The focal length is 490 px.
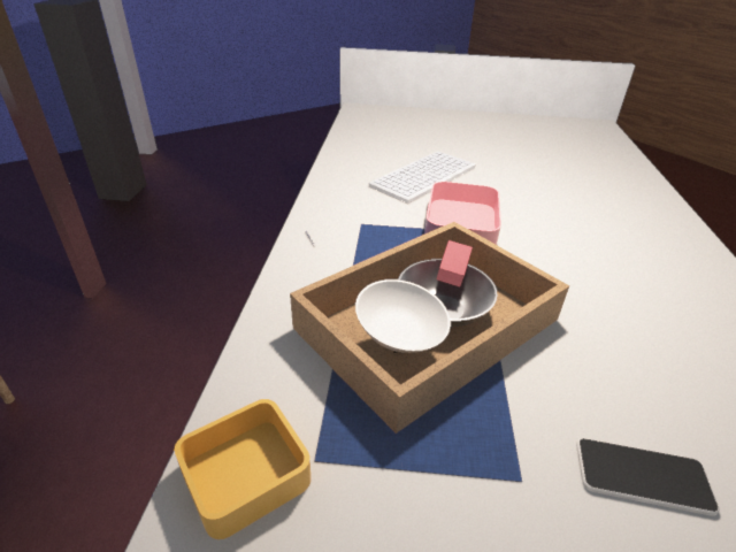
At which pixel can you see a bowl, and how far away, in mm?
[403,315], 769 mm

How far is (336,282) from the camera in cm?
80.5

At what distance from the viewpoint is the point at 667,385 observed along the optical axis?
737 millimetres

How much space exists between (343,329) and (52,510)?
3.672ft

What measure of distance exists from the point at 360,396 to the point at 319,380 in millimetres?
70

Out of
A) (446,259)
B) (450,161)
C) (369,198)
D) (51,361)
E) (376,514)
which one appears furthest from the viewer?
(51,361)

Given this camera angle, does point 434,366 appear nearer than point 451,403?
Yes

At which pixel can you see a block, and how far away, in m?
(454,263), 0.839 m

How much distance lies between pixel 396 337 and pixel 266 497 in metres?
0.290

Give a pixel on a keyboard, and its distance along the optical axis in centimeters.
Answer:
(421, 176), 126.8 centimeters

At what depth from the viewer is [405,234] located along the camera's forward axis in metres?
1.064

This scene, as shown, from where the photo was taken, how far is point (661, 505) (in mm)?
582

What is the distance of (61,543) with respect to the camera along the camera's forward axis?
49.62 inches

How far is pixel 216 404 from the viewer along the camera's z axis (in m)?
0.685

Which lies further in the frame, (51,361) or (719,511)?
(51,361)

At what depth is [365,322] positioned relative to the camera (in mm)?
724

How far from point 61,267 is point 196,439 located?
2024 millimetres

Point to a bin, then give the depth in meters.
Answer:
[465,208], 1.159 meters

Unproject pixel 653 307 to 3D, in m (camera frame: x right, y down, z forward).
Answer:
(0.523, 0.058, 0.887)

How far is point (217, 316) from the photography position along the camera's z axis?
77.97 inches

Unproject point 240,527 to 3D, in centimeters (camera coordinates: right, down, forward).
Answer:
(-14.2, 28.1, 54.4)
